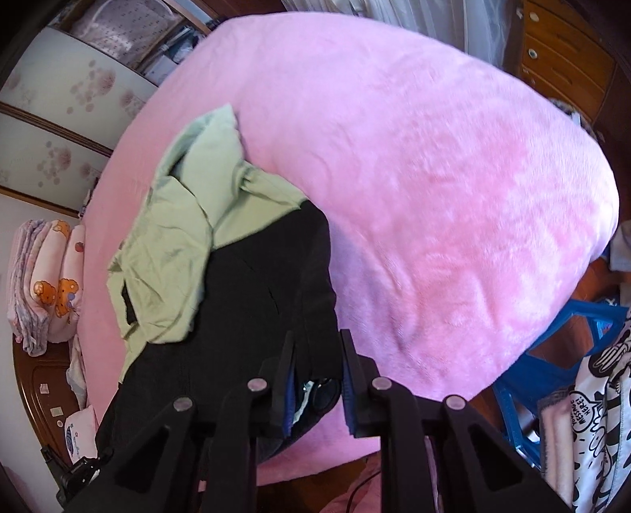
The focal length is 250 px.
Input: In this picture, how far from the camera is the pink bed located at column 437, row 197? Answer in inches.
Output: 8.6
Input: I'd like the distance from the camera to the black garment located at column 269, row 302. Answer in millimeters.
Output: 277
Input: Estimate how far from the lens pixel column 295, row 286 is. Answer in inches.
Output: 10.4
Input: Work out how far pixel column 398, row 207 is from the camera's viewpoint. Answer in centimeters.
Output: 23.7
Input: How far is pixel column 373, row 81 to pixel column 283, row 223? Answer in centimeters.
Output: 24.3
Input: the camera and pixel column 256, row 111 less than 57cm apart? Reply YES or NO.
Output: YES
